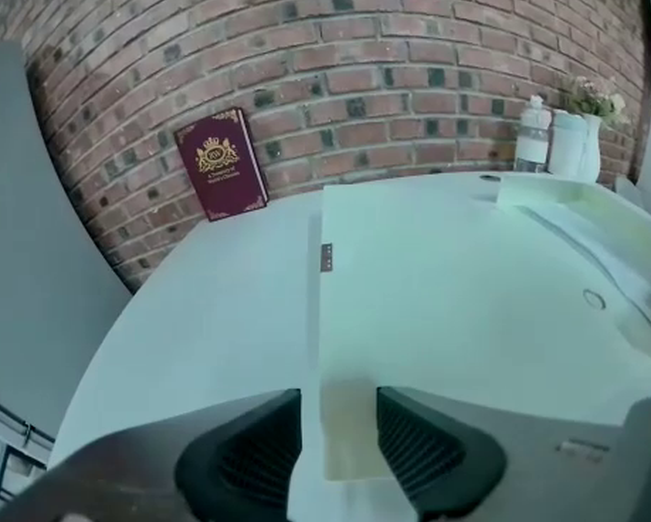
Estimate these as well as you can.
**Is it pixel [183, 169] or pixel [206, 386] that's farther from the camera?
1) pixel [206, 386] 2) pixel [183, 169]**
2) pixel [183, 169]

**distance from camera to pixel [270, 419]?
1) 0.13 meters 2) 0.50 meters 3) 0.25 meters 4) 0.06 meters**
4) 0.06 meters

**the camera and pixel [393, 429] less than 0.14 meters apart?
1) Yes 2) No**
1) Yes

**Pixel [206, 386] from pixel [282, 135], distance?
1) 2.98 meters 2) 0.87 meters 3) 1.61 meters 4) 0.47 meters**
4) 0.47 meters

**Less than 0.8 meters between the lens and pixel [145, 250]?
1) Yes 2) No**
1) Yes

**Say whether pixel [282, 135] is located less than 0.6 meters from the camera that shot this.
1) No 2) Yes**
2) Yes

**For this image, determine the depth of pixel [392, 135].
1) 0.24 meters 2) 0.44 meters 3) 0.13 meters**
2) 0.44 meters

